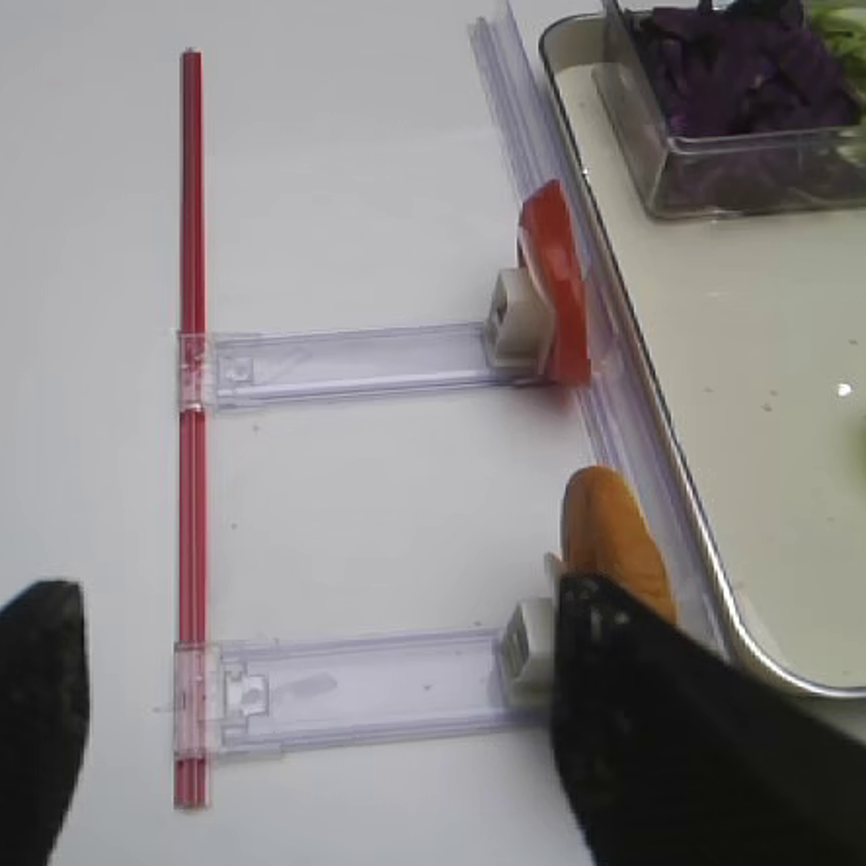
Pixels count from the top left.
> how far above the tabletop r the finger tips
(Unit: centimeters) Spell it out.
Twenty-one centimetres.
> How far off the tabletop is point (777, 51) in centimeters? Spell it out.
Four centimetres.
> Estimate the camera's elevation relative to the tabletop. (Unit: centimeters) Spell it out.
Thirty-three centimetres.
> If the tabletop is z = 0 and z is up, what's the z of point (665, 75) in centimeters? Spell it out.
Three centimetres.
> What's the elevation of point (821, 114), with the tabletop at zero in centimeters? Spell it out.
Three centimetres.
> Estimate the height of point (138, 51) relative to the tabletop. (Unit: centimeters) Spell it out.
Zero centimetres.
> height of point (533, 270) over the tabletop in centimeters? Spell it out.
Five centimetres.
